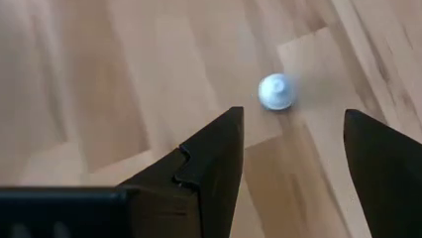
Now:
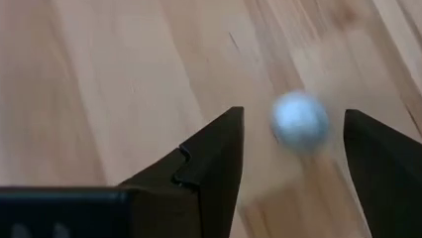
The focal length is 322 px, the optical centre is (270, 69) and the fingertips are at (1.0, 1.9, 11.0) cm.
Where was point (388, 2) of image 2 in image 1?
[349, 13]
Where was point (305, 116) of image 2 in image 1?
[284, 91]
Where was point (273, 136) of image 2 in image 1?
[261, 104]
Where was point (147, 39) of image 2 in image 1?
[175, 37]
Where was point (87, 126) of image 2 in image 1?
[135, 100]
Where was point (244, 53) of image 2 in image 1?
[243, 48]
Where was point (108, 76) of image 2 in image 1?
[148, 64]
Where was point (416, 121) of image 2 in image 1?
[362, 97]
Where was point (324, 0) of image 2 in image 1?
[302, 10]
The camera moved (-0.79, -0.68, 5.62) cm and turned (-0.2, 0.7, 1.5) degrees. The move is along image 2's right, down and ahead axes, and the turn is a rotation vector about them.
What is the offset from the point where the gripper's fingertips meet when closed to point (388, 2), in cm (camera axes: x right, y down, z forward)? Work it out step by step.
Match in image 1: (349, 13)
Lens distortion: small
With the camera's turn undone = (349, 13) rotated by (0.2, -0.7, -1.5) degrees = (343, 10)
Shift in x = 343 - 388 = -45 px
Pixels from centre = 343 - 270 = 73 px
Depth = (focal length * move right - pixels from centre * move ahead) / shift = (322 * (-0.79) - 73 * 5.62) / (-45) = (-254.38 - 410.26) / (-45) = -664.64 / (-45) = 14.8 cm
Right of the camera = (x - centre x) * depth / focal length = (388 - 270) * 14.8 / 322 = 5.4 cm
Down from the camera = (y - centre y) * depth / focal length = (2 - 69) * 14.8 / 322 = -3.1 cm
Offset = (right, down, depth) - fingertips = (5.4, -3.1, 14.8) - (1.0, 1.9, 11.0) = (4.4, -5.0, 3.8) cm
Between the fingers? no
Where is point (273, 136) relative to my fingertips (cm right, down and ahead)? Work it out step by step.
Match in image 1: (261, 104)
Lens distortion: small
With the camera's turn undone = (261, 104) rotated by (0.2, -0.7, -1.5) degrees = (258, 103)
Shift in y = 103 - 136 = -33 px
Pixels from centre = 103 - 69 = 34 px
Depth = (focal length * move down - pixels from centre * move ahead) / shift = (322 * (-0.68) - 34 * 5.62) / (-33) = (-218.96 - 191.08) / (-33) = -410.04 / (-33) = 12.4 cm
Right of the camera = (x - centre x) * depth / focal length = (273 - 270) * 12.4 / 322 = 0.1 cm
Down from the camera = (y - centre y) * depth / focal length = (136 - 69) * 12.4 / 322 = 2.6 cm
Offset = (right, down, depth) - fingertips = (0.1, 2.6, 12.4) - (1.0, 1.9, 11.0) = (-0.9, 0.7, 1.4) cm
Between the fingers? maybe
